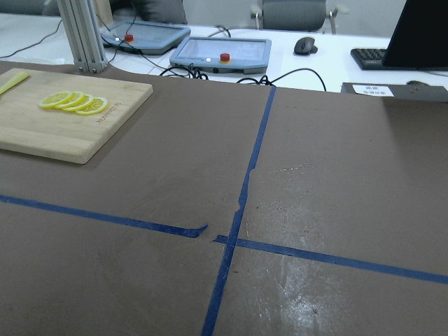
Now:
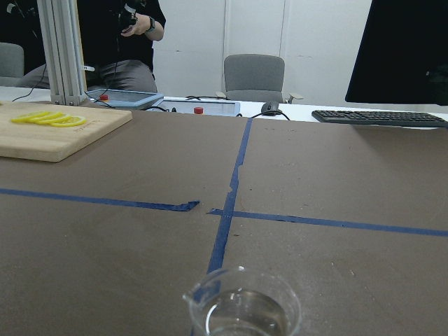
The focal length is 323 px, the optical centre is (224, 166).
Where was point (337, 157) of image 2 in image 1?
[354, 157]
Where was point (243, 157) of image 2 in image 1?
[257, 157]
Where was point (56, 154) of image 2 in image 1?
[82, 157]
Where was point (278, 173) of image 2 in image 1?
[288, 183]
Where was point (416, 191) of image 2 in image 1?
[423, 213]
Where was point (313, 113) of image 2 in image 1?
[352, 52]
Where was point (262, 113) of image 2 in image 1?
[294, 53]
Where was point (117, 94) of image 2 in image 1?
[142, 30]
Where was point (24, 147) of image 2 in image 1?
[53, 149]
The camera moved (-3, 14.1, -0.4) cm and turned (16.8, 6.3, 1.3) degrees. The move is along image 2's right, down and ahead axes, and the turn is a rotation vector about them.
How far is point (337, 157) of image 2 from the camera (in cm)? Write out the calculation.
Same point in image 1: (354, 157)
Lens distortion: small
Corrected for the turn = (354, 157) rotated by (-16.8, -6.3, -1.3) degrees = (319, 250)
Parallax in y = 250 - 157 = 93 px
Pixels from centre = 250 - 166 = 84 px
Depth = (focal length × move down - pixels from centre × move ahead) / parallax = (323 × 14.1 - 84 × (-0.4)) / 93 = (4554.3 - (-33.6)) / 93 = 4587.9 / 93 = 49.3 cm
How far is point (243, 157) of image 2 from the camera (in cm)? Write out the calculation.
Same point in image 1: (257, 157)
Lens distortion: small
Corrected for the turn = (257, 157) rotated by (-16.8, -6.3, -1.3) degrees = (223, 253)
Parallax in y = 253 - 157 = 96 px
Pixels from centre = 253 - 166 = 87 px
Depth = (focal length × move down - pixels from centre × move ahead) / parallax = (323 × 14.1 - 87 × (-0.4)) / 96 = (4554.3 - (-34.8)) / 96 = 4589.1 / 96 = 47.8 cm
